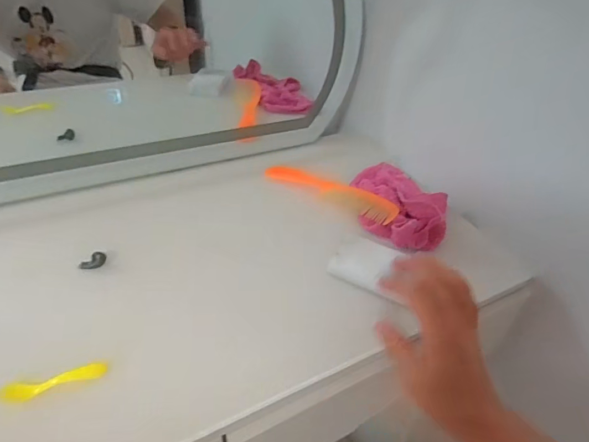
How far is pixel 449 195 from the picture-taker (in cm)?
60.8

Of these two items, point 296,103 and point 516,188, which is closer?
point 516,188

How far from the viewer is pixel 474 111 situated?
560 millimetres

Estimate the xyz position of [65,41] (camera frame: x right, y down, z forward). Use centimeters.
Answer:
(-58.7, -46.2, 107.0)

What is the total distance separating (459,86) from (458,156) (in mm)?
98

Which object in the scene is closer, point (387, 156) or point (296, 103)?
point (387, 156)

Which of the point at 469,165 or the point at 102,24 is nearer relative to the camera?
the point at 469,165

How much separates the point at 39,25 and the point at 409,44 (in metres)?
0.942

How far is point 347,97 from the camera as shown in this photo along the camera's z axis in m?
0.770

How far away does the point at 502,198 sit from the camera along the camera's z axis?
52.9 cm

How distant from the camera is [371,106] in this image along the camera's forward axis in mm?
679

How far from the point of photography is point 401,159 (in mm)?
658

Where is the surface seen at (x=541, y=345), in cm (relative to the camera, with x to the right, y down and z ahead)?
(30.5, 15.3, 49.5)

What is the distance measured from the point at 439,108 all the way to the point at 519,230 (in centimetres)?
21.3

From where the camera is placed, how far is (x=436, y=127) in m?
0.609

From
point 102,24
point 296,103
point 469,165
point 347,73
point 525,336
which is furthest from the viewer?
point 102,24

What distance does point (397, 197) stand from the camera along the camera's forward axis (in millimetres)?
549

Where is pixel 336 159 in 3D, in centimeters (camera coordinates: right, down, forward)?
(7.3, -10.8, 71.2)

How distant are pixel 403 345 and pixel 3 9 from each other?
1195 millimetres

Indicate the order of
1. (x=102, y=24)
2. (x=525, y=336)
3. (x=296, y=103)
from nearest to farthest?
(x=525, y=336), (x=296, y=103), (x=102, y=24)

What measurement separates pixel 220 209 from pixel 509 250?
38.7 cm

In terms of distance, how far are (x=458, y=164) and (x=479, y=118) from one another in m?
0.069

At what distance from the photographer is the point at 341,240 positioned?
1.587 feet
